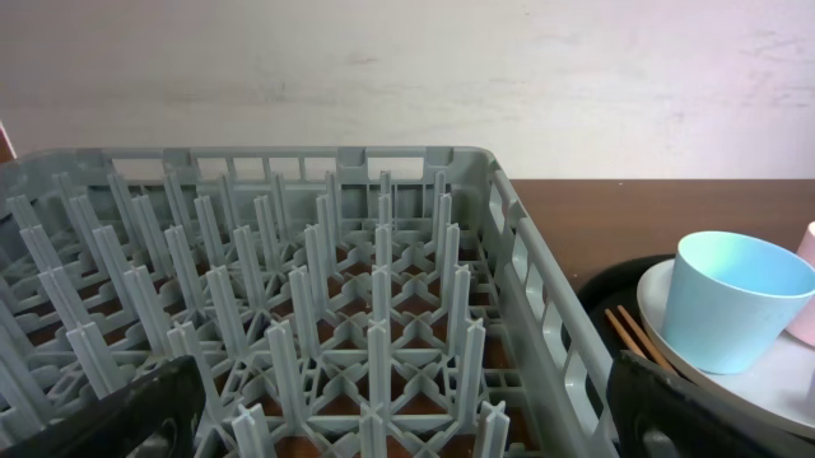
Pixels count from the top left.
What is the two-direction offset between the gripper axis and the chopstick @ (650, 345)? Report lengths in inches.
Right by 7.4 inches, down by 5.9 inches.
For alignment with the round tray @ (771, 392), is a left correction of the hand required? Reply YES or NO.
NO.
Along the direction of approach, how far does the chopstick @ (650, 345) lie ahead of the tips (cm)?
About 17.8 centimeters.
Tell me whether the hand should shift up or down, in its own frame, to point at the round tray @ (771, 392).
Down.
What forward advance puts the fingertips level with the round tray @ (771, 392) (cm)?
About 13.8 centimeters.
